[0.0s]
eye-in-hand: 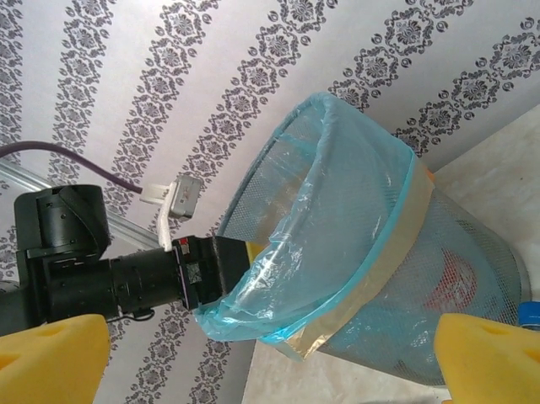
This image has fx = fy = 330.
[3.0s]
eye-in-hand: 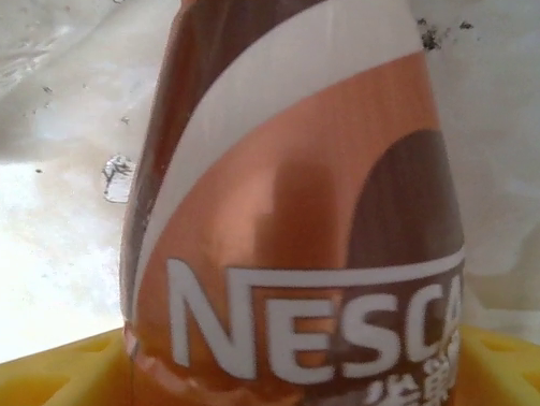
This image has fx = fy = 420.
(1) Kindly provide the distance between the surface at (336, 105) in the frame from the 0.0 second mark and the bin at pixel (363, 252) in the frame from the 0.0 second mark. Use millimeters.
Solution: 123 millimeters
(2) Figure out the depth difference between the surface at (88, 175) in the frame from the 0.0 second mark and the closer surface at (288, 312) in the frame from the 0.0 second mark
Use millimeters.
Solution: 538 millimeters
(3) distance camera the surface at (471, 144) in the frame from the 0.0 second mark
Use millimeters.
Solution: 532 millimeters
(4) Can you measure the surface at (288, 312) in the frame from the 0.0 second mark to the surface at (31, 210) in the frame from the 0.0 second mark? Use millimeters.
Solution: 234 millimeters
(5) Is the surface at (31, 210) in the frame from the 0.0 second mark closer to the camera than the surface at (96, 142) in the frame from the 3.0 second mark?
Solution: No
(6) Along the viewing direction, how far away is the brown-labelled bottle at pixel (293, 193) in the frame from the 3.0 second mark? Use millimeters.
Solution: 59 millimeters
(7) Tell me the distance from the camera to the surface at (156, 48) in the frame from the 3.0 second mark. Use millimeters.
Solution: 98 millimeters
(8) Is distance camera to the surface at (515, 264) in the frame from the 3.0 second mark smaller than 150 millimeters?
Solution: Yes
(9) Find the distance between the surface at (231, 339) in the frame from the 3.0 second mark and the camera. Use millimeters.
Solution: 62 millimeters
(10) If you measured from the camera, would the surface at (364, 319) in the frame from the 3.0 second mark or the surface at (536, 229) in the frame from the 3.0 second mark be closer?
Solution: The surface at (364, 319) in the frame from the 3.0 second mark
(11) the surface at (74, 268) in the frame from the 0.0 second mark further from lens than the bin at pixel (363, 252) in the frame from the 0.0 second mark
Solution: Yes
